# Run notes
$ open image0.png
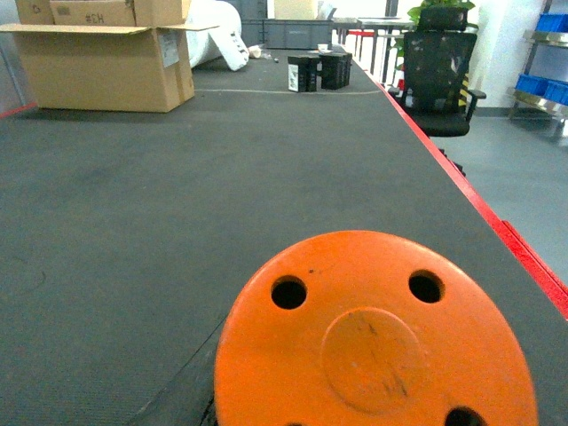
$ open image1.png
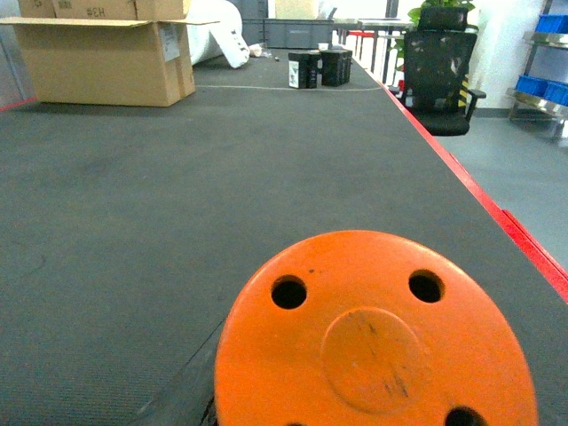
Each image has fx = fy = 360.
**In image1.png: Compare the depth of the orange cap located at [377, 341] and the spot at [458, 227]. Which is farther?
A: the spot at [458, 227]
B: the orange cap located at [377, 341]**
A

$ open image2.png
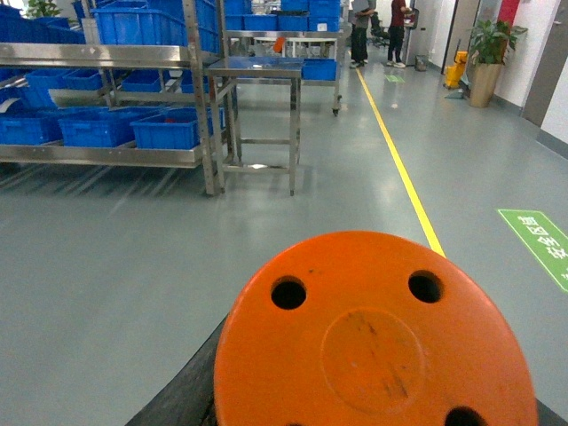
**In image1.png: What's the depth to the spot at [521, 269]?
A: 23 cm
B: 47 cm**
B

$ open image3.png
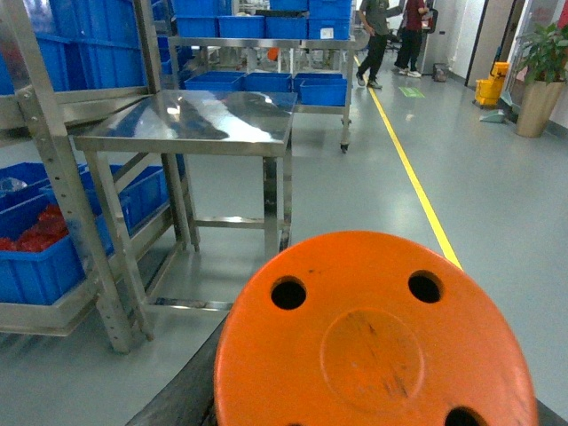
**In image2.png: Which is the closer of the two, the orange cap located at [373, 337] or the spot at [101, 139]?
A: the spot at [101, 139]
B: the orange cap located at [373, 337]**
B

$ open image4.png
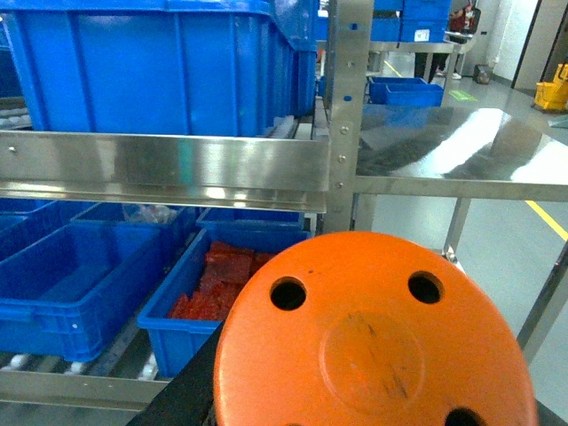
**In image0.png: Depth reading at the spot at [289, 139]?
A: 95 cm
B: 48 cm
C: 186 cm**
A

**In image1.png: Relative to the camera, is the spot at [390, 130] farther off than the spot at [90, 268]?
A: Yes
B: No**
A

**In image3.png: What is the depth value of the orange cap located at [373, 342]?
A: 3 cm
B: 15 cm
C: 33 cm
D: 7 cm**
D

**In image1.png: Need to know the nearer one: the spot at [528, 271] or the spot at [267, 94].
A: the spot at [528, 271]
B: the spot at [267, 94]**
A

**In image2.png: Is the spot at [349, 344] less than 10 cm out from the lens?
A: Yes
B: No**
A

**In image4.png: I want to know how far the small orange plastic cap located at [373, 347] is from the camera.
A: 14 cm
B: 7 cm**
B

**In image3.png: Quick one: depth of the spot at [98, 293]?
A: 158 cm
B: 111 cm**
B

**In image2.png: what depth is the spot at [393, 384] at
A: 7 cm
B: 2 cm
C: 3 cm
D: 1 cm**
A

